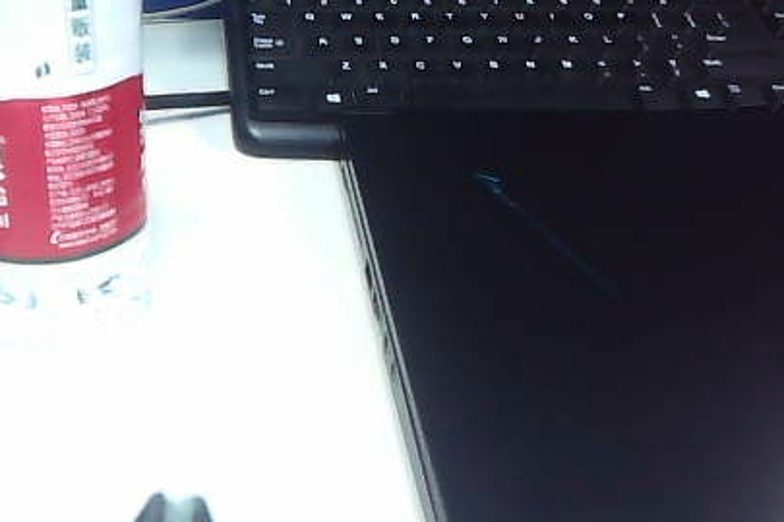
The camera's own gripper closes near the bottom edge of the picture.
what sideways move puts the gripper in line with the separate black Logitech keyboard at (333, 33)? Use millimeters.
right 43 millimeters
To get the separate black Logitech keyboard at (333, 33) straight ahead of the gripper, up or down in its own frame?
down
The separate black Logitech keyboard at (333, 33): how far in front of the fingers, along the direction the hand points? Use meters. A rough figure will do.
roughly 0.37 meters
